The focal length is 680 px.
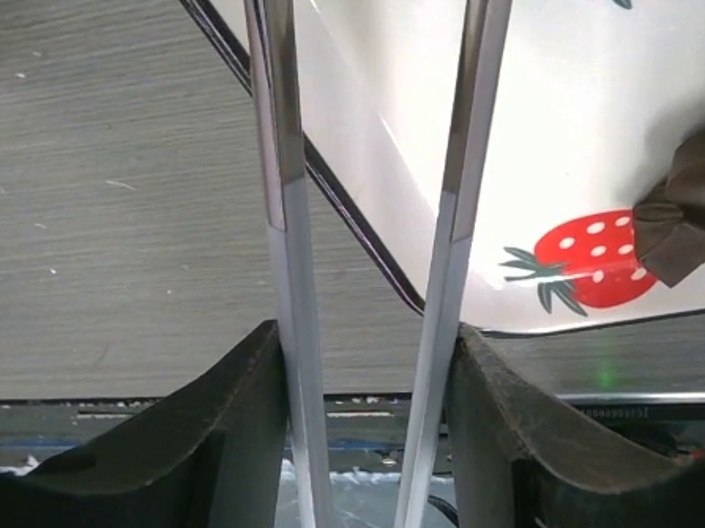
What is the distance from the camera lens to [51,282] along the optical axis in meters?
0.307

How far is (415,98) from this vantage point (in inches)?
7.60

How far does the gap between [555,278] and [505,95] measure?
0.092m

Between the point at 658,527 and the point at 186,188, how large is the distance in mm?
219

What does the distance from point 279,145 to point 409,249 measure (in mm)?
136

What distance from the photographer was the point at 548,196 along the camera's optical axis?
0.221 m

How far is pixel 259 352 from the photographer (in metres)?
0.119

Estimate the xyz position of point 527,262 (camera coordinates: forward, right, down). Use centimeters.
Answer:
(25.1, 6.5, -0.1)

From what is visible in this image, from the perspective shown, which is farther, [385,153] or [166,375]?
[166,375]

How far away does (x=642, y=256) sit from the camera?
207 mm

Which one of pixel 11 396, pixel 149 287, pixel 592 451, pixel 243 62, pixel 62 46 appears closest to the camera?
pixel 592 451

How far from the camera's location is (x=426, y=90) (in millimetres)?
191

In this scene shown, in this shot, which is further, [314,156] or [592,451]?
[314,156]

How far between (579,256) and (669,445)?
175 millimetres

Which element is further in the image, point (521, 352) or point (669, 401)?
point (669, 401)

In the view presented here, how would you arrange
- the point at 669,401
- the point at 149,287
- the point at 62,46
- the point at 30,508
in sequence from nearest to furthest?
1. the point at 30,508
2. the point at 62,46
3. the point at 149,287
4. the point at 669,401

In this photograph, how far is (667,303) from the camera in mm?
245

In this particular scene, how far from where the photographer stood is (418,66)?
7.24 inches

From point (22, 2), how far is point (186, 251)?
0.115 metres

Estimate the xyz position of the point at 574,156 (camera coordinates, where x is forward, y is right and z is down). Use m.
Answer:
(0.206, 0.068, -0.033)

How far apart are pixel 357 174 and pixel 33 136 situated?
0.359ft

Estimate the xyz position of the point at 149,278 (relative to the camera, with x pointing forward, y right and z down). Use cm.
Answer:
(29.5, -8.7, 0.6)

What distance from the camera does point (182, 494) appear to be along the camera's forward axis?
67 mm
